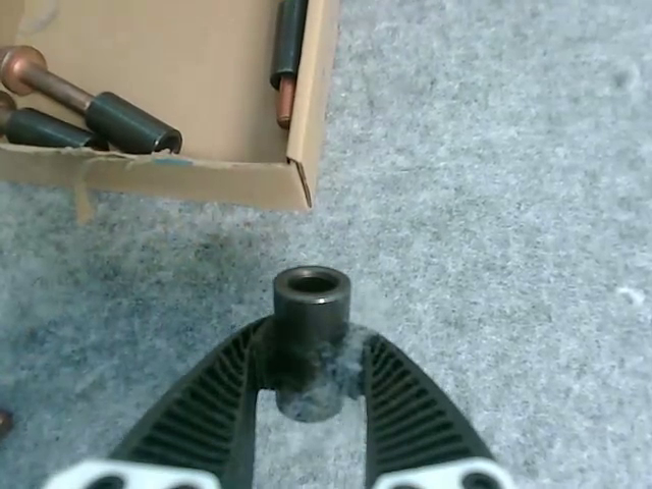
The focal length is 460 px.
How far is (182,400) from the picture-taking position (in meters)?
0.090

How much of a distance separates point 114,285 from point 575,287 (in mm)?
183

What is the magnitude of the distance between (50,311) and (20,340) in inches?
0.62

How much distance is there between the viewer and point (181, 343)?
7.09 inches

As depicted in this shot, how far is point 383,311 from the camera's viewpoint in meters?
0.180

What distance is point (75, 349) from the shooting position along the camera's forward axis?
18.1 centimetres

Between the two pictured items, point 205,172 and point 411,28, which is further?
point 411,28

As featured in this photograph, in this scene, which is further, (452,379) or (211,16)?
(211,16)

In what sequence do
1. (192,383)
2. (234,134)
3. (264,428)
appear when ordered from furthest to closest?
(234,134)
(264,428)
(192,383)

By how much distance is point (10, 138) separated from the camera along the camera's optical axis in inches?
7.25

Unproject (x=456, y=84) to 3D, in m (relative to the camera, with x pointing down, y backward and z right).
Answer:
(-0.070, -0.201, 0.052)

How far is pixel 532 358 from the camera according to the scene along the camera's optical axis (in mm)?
175

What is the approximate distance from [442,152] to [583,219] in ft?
0.204

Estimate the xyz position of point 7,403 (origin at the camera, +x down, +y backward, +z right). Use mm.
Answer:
(62, -177, -128)

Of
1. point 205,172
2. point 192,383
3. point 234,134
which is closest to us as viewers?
point 192,383

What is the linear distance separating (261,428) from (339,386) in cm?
8.2

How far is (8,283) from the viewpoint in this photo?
0.615ft

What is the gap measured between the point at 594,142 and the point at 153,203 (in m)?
0.186

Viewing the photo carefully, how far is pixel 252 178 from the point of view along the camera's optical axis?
15.4 cm

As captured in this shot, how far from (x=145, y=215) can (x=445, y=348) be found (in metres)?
0.133

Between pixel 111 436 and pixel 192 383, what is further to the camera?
pixel 111 436

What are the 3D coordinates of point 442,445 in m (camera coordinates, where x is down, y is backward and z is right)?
(0.036, -0.084, 0.019)

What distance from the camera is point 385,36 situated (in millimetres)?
207
